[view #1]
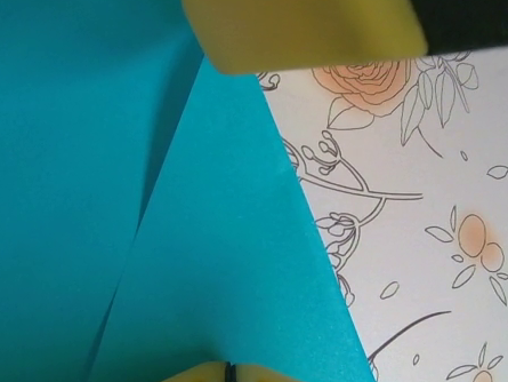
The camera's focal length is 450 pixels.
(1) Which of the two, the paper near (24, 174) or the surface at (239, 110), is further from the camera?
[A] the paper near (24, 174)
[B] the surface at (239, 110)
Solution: [B]
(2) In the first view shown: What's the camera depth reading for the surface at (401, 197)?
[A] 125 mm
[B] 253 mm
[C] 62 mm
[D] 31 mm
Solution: [A]
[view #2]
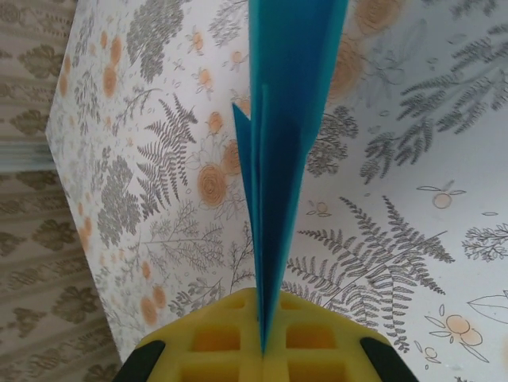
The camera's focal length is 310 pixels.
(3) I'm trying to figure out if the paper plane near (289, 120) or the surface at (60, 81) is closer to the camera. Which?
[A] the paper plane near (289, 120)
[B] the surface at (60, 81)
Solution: [A]
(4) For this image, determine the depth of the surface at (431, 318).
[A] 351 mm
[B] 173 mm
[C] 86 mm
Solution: [B]
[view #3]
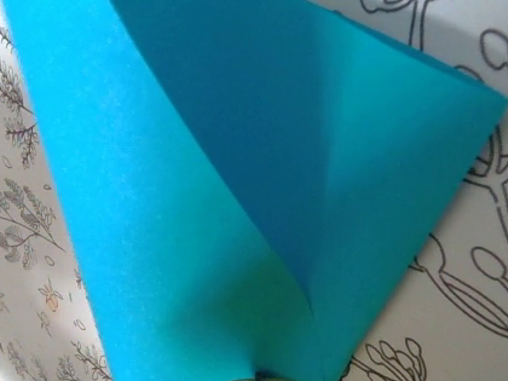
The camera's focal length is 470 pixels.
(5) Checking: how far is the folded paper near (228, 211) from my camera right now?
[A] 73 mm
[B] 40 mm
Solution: [A]
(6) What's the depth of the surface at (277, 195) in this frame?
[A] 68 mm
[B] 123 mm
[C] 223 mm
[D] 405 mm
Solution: [A]
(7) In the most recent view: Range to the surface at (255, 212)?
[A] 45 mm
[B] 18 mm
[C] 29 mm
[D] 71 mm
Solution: [D]
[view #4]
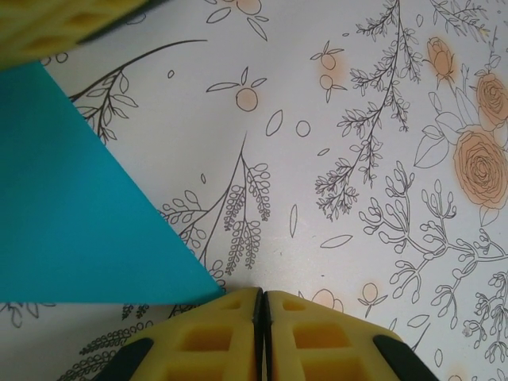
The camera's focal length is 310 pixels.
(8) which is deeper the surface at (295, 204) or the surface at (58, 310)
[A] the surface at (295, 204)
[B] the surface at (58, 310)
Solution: [A]
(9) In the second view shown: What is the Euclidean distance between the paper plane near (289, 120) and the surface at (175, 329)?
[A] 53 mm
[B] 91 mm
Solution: [A]
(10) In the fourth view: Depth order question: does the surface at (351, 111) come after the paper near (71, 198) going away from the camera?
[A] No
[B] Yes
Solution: [B]
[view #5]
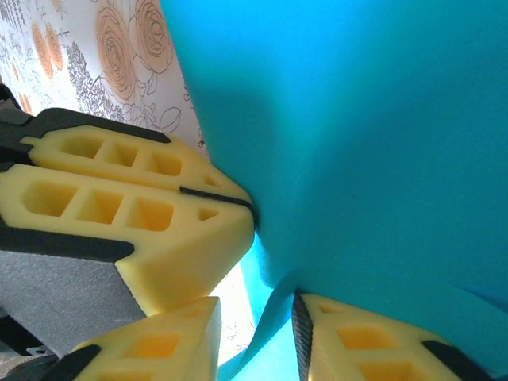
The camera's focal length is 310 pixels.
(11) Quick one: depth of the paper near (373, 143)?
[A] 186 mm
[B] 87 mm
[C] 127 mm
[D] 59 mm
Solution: [D]
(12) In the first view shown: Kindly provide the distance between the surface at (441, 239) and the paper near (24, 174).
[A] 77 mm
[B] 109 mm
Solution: [B]
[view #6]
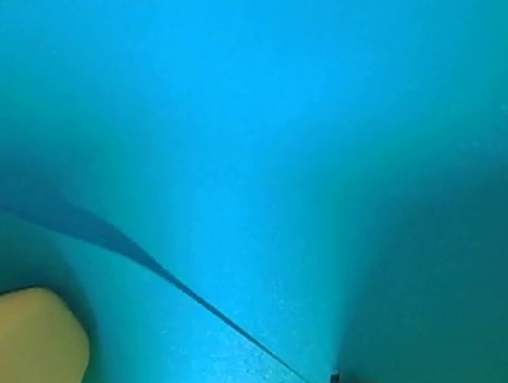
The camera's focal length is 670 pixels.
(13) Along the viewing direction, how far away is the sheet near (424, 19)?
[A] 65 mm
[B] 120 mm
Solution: [A]
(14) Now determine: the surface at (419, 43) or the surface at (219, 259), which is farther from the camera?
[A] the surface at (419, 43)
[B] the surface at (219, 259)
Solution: [B]
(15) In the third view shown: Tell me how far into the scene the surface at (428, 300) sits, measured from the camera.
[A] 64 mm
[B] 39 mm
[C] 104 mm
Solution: [A]
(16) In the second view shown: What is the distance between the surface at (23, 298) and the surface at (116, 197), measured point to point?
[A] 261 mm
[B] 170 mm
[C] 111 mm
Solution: [A]
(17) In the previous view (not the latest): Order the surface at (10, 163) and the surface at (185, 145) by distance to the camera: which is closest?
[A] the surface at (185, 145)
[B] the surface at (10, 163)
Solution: [B]
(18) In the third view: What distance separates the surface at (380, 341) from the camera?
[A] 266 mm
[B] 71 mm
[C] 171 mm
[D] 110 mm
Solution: [B]
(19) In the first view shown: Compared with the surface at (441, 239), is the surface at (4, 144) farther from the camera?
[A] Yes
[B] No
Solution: [B]
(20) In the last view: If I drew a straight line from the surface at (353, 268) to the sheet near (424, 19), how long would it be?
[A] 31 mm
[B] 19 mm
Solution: [A]
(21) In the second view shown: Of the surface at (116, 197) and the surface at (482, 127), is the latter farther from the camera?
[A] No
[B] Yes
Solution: [A]
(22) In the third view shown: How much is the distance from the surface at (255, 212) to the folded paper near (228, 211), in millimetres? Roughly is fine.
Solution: 5 mm
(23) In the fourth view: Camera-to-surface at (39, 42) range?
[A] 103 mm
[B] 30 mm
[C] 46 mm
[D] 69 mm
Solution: [D]
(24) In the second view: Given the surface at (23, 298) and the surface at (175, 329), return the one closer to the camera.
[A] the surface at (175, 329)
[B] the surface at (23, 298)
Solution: [A]
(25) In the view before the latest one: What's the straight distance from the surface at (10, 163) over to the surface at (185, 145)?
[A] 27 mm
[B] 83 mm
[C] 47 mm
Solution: [C]
